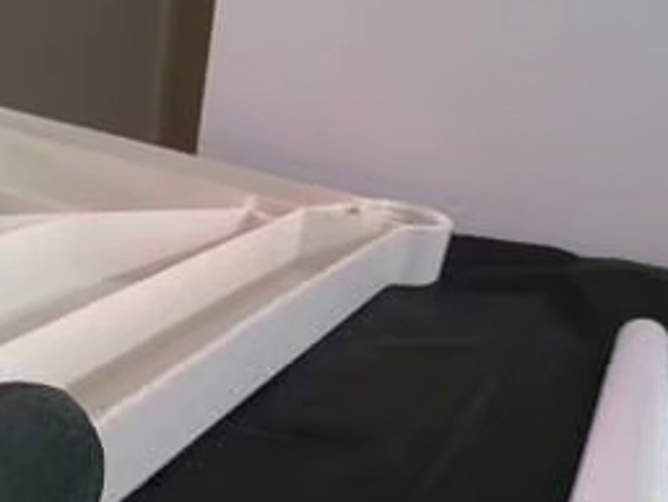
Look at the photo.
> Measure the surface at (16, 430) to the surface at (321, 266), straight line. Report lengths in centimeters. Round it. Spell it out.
Thirty-eight centimetres.
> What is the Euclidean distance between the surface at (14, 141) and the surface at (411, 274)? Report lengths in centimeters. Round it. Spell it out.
Twenty-two centimetres.
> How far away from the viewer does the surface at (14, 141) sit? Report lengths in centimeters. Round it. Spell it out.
Fifty-five centimetres.
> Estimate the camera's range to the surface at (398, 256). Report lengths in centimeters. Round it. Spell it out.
Fifty-four centimetres.
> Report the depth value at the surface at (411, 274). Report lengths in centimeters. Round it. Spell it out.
Fifty-six centimetres.
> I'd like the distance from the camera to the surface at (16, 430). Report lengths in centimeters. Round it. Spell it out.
Eight centimetres.
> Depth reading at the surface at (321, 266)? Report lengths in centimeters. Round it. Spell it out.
Forty-six centimetres.
